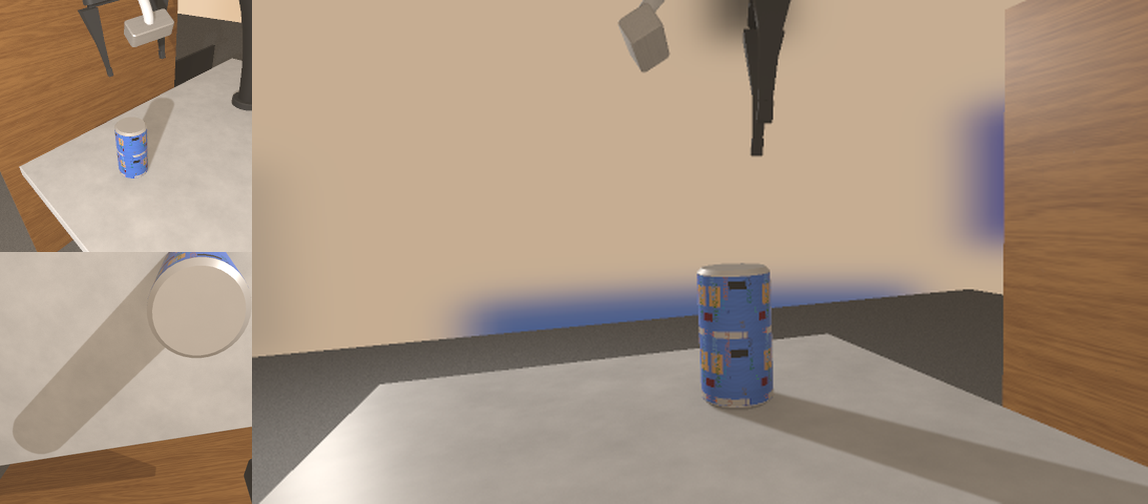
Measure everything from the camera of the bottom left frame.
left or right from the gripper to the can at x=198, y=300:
right
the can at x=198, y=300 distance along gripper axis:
4.2 in
